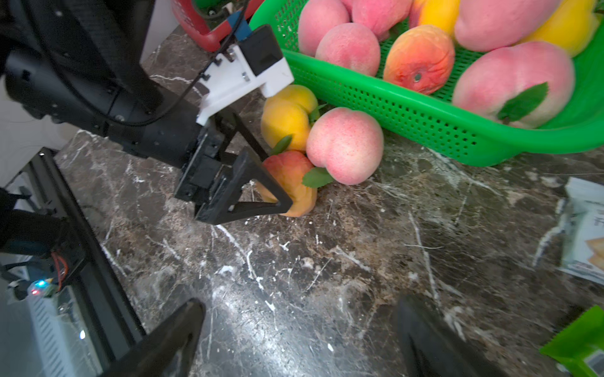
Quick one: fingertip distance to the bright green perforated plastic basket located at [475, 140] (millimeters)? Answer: 198 mm
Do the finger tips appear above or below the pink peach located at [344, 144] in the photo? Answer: below
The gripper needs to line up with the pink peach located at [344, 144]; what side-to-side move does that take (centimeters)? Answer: 4.1 cm right
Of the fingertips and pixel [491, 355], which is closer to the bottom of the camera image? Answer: pixel [491, 355]
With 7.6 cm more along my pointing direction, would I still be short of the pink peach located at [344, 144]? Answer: yes
